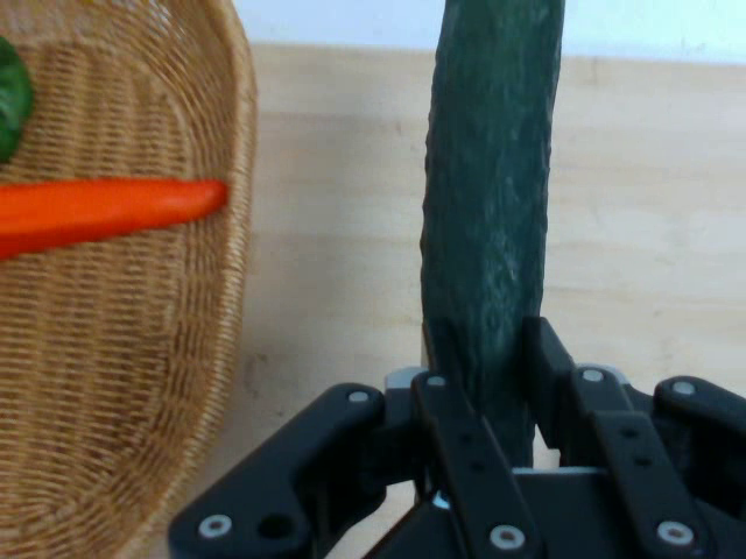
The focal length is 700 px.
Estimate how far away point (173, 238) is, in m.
0.377
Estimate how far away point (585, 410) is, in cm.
13.3
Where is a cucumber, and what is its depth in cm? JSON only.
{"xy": [488, 210], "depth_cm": 17.8}
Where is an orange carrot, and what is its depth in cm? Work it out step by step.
Pixel: (106, 212)
Edges: (105, 178), (117, 235)
Apparent size = √((117 - 105)² + (235 - 178)²) = 58 px
True size ≈ 3.0 cm
Distance = focal length × true size / apparent size = 700 × 3.0 / 58 = 36.2 cm
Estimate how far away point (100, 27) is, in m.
0.406
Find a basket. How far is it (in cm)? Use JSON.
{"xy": [128, 384], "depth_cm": 35.9}
